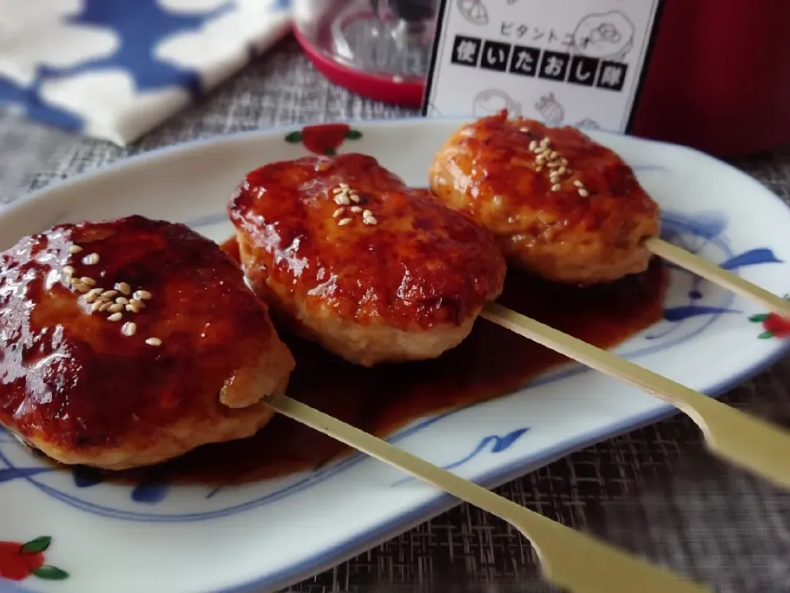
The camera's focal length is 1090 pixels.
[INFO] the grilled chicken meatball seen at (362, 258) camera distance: 277 mm
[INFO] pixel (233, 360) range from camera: 257 mm
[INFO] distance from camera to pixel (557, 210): 295 mm
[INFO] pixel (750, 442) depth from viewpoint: 252 mm
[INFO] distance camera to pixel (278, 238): 284 mm
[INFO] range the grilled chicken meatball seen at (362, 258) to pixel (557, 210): 57 mm
